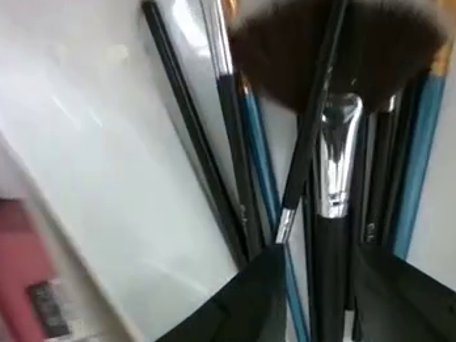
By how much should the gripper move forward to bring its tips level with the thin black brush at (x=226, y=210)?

In the gripper's forward direction, the gap from the tips to the thin black brush at (x=226, y=210) measures 6.0 cm.

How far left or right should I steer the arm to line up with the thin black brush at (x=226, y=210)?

With respect to the gripper tips, the lateral displacement of the thin black brush at (x=226, y=210) is 3.5 cm to the left.

